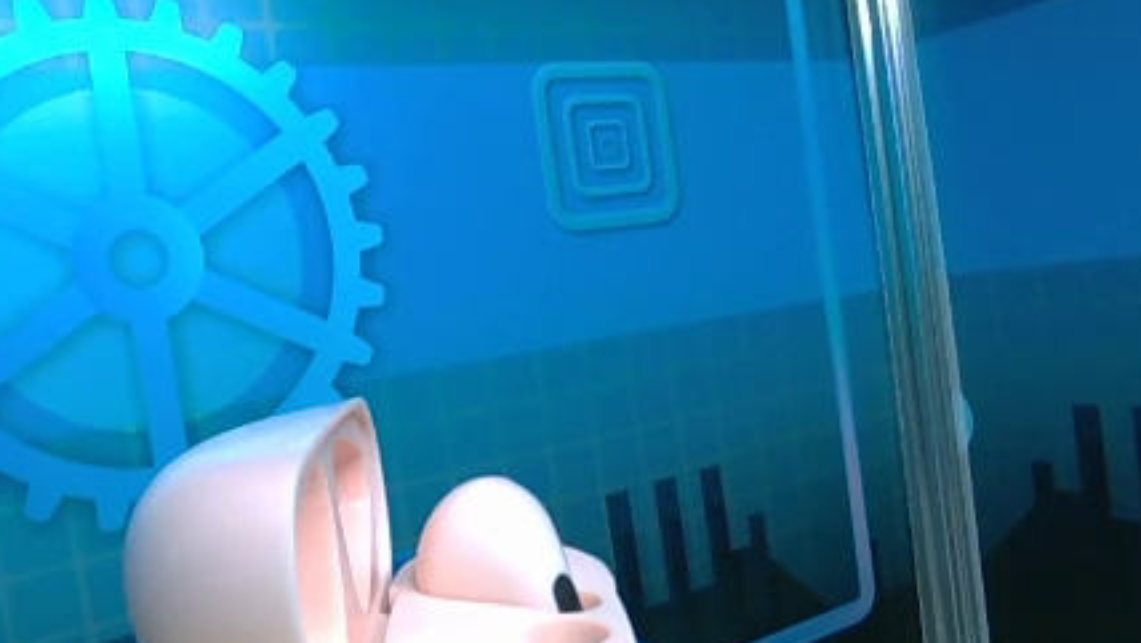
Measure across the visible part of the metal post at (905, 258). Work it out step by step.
Real span ≈ 4.9 cm
Edges: (878, 262), (942, 254)
Apparent span = √((942 − 878)² + (262 − 254)²) = 64 px
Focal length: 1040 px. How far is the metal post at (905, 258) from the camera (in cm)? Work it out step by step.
Distance from the camera = focal length × real span / apparent span = 1040 × 4.9 / 64 = 79.6 cm
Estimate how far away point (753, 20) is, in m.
0.80
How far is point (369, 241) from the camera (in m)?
0.63
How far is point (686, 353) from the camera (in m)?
0.76
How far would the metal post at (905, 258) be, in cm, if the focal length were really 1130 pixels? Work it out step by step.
Distance from the camera = focal length × real span / apparent span = 1130 × 4.9 / 64 = 86.5 cm
